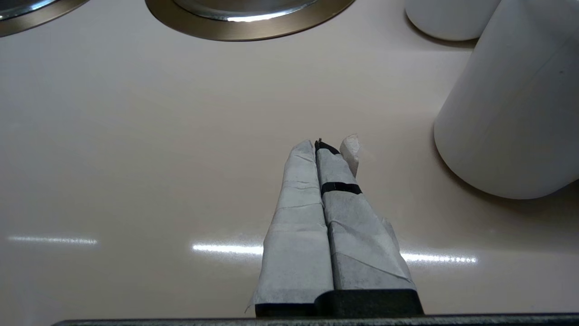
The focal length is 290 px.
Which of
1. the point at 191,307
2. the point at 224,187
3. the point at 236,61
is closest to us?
the point at 191,307

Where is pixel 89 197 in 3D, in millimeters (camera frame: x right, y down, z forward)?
(-140, 23, 200)

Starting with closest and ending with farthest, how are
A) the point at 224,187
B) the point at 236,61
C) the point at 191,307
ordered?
1. the point at 191,307
2. the point at 224,187
3. the point at 236,61

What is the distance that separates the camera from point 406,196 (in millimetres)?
186

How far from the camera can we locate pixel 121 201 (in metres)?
0.20

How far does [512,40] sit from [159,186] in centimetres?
21.0

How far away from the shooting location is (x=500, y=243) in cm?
16.8

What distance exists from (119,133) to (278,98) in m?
0.13

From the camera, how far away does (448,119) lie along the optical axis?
0.582 ft

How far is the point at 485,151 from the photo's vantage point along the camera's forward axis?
0.15 m

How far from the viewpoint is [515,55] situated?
11.8cm

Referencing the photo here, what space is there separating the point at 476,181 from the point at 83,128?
0.28 meters

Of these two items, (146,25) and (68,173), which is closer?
(68,173)

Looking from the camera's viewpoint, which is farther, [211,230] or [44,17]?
[44,17]

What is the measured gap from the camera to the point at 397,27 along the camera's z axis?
265mm

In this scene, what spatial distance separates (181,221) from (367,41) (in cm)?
21.4

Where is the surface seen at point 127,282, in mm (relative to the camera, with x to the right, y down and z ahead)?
(-97, 70, 170)

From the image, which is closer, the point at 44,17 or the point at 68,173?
the point at 68,173

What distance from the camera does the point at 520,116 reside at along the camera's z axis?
0.13 meters

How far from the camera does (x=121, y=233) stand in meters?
0.18

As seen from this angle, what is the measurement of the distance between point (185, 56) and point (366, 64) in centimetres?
16.2

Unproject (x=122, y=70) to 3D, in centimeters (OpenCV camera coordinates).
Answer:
(-15.2, -8.4, 26.0)

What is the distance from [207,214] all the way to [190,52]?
160mm
